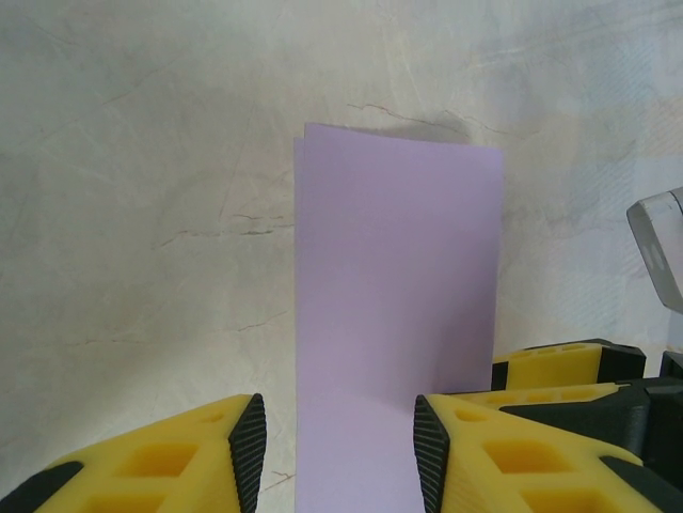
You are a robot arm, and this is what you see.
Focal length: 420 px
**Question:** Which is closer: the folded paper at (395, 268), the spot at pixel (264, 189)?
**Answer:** The spot at pixel (264, 189).

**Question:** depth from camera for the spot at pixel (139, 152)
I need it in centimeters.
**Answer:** 9.7 centimeters.

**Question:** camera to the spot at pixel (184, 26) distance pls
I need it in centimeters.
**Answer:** 10.2 centimeters.

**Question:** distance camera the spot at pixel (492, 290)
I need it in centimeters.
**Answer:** 21.2 centimeters.

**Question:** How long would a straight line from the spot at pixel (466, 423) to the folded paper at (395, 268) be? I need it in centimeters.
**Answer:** 9.0 centimeters.

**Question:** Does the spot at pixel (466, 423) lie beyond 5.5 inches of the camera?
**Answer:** No.

